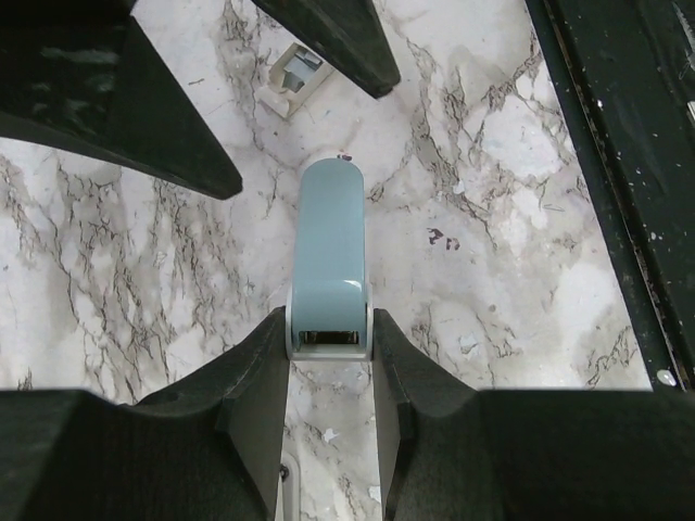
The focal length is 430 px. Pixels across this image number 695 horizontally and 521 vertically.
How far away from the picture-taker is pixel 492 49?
0.921ft

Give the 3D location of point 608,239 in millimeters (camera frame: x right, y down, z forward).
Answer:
(149, -15, 244)

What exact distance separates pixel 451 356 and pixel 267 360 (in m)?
0.167

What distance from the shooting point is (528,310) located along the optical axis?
0.241 meters

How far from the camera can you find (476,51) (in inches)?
11.12

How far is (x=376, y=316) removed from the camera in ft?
0.443

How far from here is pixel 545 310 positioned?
9.44 inches

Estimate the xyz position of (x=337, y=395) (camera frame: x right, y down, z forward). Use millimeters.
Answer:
(-3, 23, 76)

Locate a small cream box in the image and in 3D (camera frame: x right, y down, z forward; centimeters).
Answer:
(295, 74), at (-3.8, -13.2, 29.2)

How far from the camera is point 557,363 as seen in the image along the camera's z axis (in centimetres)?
23.3

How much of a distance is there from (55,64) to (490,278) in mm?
223

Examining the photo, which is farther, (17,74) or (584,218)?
(584,218)

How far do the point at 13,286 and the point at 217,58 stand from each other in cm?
22.3

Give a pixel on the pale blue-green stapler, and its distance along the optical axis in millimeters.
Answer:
[328,255], 131 millimeters

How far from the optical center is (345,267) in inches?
5.04

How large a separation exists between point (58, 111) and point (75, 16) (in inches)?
1.39

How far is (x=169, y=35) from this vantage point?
330 mm

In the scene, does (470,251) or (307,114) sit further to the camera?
(307,114)

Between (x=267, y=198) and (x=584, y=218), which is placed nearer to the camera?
(x=584, y=218)
